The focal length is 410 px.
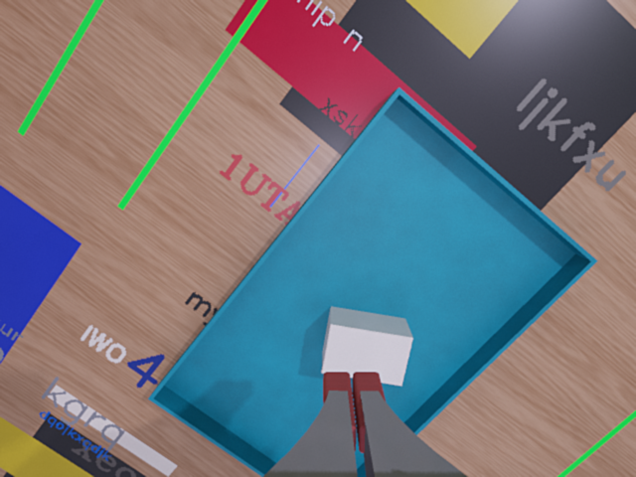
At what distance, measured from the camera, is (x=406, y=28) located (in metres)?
0.209

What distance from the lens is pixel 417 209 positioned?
228 mm

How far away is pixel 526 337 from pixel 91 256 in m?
0.263

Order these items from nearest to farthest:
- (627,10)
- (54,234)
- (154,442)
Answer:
(627,10) → (54,234) → (154,442)

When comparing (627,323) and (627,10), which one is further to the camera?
(627,323)

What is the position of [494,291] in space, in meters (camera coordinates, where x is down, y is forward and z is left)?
(0.031, 0.238, -0.101)

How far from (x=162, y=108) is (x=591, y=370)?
11.53 inches

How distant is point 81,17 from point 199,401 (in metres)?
0.228

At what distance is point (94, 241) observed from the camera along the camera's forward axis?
242 millimetres

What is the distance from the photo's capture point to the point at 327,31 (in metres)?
0.211

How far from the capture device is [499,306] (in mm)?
240

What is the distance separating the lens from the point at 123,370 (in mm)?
262

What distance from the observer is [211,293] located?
24.8cm

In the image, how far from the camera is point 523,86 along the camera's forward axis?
0.214 m

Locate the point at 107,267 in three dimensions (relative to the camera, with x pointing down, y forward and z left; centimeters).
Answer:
(1.7, 24.6, 12.5)

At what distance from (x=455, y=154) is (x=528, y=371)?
141mm
